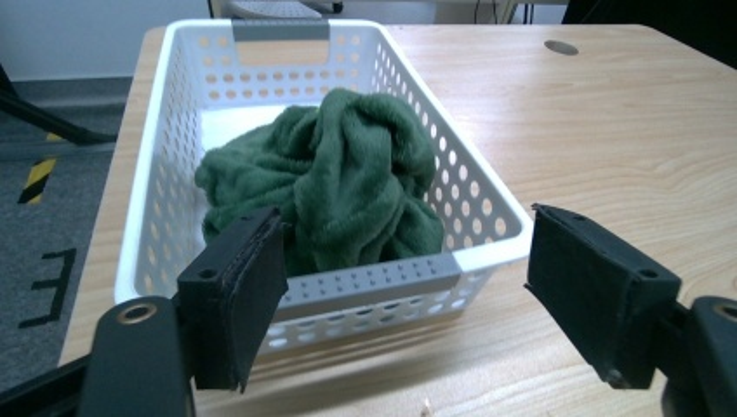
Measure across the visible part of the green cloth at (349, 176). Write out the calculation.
Actual span: about 13.9 cm
Edges: (209, 200), (433, 163)
Span in pixels = sqrt((433 - 209)^2 + (200 - 163)^2) = 227 px
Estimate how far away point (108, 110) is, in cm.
129.1
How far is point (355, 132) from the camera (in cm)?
18.3
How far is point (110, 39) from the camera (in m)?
1.227
